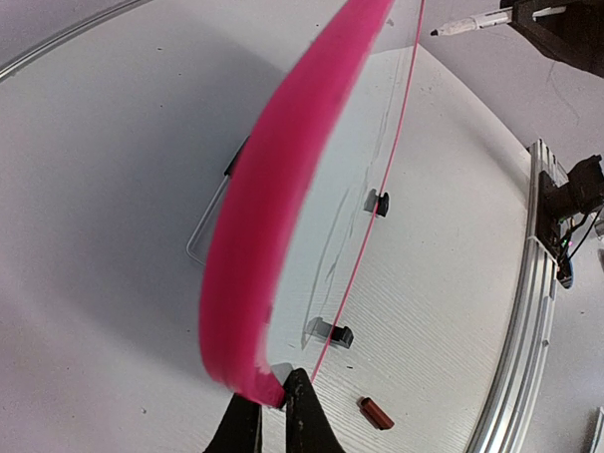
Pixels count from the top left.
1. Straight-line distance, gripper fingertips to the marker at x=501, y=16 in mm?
242
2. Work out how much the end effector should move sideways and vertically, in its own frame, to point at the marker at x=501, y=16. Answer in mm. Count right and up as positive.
(147, 130)
